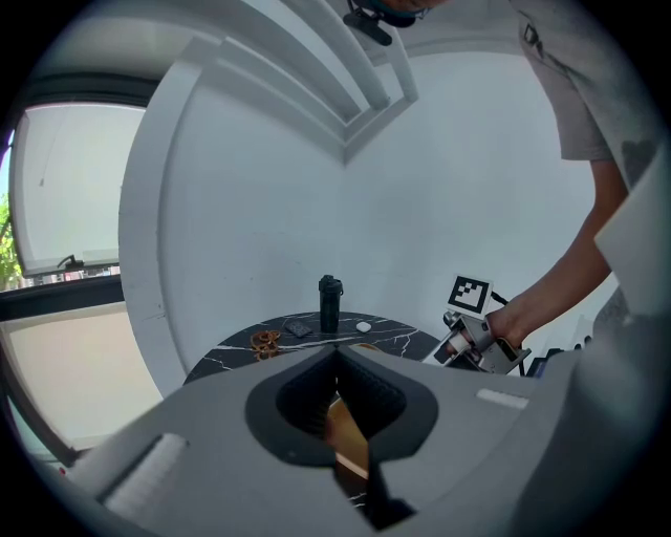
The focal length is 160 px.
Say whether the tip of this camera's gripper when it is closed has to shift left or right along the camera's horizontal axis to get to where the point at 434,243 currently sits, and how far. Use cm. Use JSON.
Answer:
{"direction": "right", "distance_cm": 50.9}

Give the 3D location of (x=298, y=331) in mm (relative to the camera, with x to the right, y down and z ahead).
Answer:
(-131, 237, 557)

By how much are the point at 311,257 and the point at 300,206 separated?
0.880ft

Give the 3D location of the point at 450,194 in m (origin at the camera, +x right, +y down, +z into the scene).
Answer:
(0.581, -0.369, 0.642)

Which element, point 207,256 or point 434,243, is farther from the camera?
point 434,243

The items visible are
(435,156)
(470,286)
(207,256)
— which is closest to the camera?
(470,286)

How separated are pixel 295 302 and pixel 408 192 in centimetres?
83.8

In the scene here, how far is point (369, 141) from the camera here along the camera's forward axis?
84.2 cm

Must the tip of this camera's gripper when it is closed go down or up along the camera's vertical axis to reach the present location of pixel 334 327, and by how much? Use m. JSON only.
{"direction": "down", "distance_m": 0.178}

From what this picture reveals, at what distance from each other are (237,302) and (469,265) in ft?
3.383

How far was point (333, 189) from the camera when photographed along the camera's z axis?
90.6cm

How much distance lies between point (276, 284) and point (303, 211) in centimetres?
37.3

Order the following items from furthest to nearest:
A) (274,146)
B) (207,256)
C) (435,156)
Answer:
1. (435,156)
2. (274,146)
3. (207,256)

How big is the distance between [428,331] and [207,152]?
1.263 m

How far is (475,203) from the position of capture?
574 millimetres

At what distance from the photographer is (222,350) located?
16.06 inches

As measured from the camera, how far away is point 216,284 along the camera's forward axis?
0.462 metres

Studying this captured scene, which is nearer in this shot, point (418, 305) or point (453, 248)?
point (453, 248)

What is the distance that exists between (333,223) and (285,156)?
1.522ft

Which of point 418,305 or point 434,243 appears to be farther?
point 418,305

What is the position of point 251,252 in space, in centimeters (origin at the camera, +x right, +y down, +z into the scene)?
(-31.1, -6.1, 55.6)

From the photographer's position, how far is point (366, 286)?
988 mm

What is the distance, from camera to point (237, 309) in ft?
1.737

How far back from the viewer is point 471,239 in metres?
0.612

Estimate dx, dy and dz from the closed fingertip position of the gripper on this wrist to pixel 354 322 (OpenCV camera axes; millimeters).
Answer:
(85, 183, 556)

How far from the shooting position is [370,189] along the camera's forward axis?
891 mm

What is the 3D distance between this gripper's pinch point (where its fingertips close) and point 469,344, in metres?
0.202
